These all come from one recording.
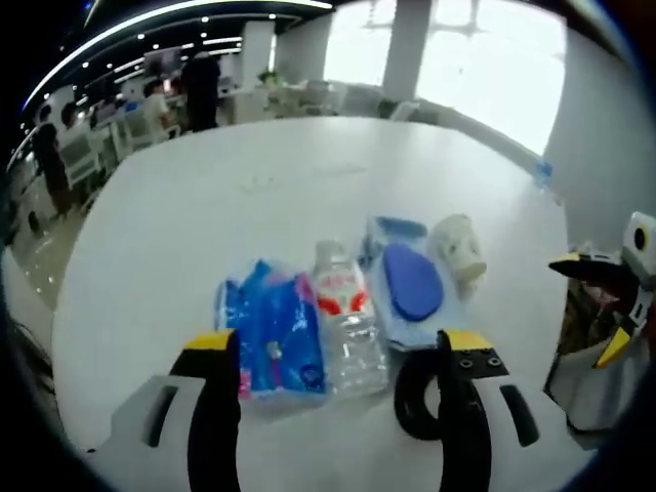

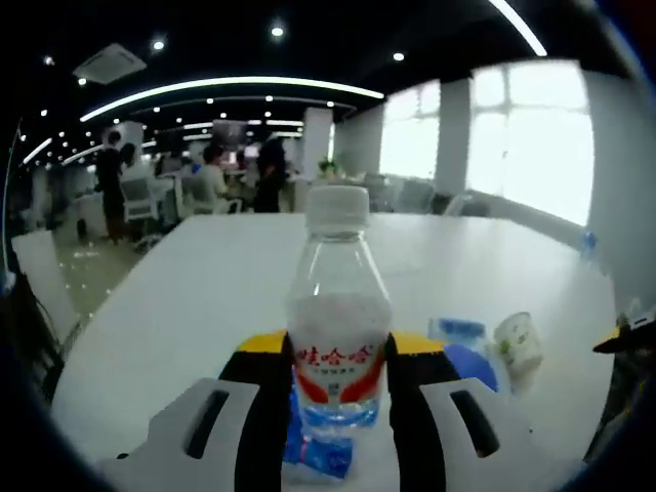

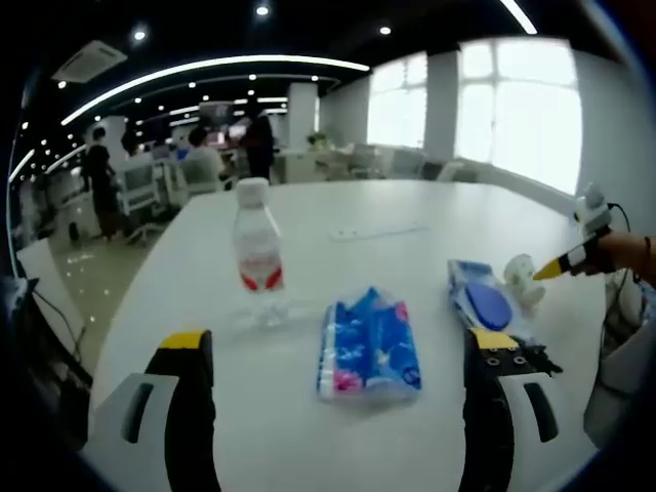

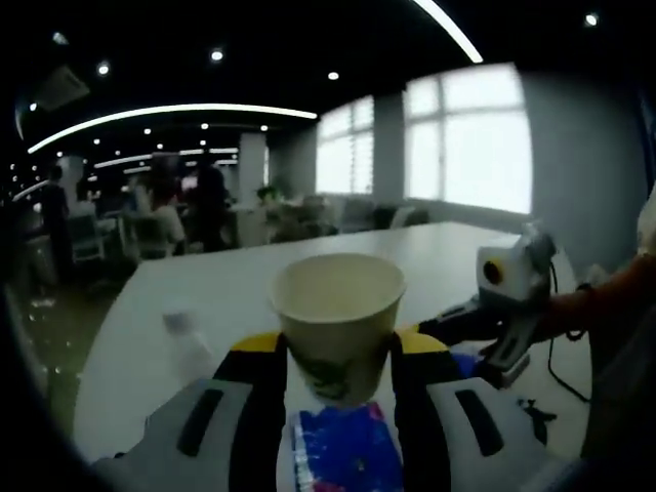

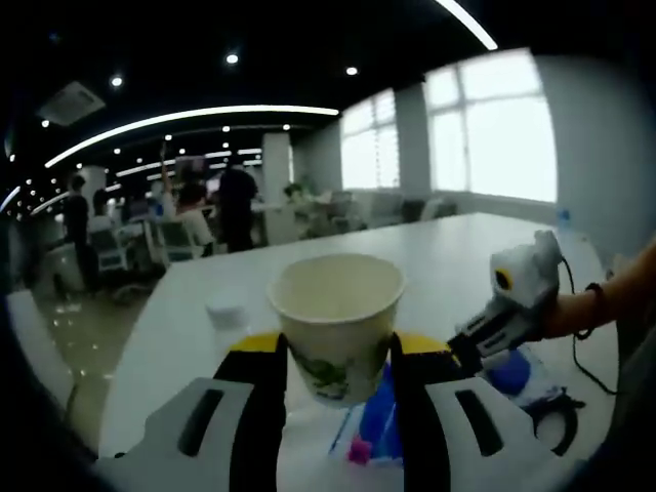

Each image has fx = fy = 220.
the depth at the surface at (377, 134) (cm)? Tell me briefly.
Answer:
Its depth is about 343.7 cm.
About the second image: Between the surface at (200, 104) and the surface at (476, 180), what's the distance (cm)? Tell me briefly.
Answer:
Around 579.9 cm.
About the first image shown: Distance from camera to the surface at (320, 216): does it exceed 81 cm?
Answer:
No.
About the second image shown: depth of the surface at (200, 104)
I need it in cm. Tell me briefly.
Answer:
Close to 370.2 cm.
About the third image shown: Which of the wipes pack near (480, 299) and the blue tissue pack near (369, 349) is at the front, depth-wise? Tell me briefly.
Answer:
The nearer one is the blue tissue pack.
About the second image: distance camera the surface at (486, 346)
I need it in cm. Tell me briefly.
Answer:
The depth is 23.3 cm.
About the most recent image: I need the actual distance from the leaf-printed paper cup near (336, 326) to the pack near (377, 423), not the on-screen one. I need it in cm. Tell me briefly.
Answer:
Approximately 18.2 cm.
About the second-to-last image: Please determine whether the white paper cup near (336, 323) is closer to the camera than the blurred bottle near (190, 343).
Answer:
Yes.
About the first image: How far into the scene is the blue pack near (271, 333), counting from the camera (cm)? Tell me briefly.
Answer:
It's about 17.9 cm away.
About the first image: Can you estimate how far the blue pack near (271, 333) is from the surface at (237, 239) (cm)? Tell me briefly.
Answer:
It comes to 15.7 cm.
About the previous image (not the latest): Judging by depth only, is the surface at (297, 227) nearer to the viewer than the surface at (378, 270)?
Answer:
No.
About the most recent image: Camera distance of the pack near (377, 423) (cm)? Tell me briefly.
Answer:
It's 16.2 cm away.
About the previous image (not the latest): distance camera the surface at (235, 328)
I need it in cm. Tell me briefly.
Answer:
That's 35.9 cm.
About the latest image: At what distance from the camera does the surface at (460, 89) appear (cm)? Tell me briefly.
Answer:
It's 187.7 cm away.
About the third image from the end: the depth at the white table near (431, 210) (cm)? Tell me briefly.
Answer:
70.8 cm from the camera.
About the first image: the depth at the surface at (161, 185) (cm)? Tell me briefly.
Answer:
That's 37.4 cm.
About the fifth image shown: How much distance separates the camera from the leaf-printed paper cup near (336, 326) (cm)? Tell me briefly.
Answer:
It's roughly 7.6 cm from the lens.
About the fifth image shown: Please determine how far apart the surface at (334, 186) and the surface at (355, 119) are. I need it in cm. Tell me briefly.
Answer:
That's roughly 164.1 cm.
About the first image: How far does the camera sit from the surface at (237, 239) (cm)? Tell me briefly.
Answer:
The camera is 28.4 cm from the surface at (237, 239).
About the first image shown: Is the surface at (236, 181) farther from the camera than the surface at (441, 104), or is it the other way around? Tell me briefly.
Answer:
The surface at (441, 104), it's more distant.
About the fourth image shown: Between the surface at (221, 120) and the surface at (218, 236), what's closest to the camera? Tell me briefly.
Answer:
The surface at (218, 236).
